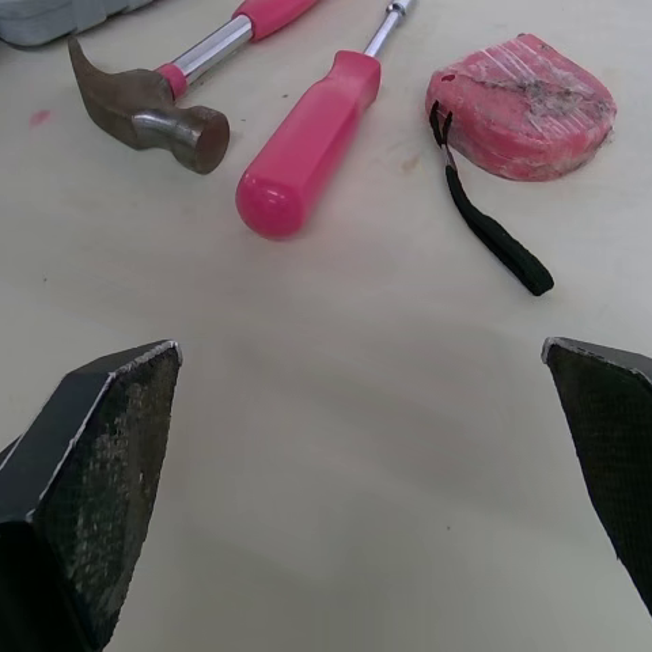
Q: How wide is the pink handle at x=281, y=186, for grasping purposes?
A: ~2.1 centimetres
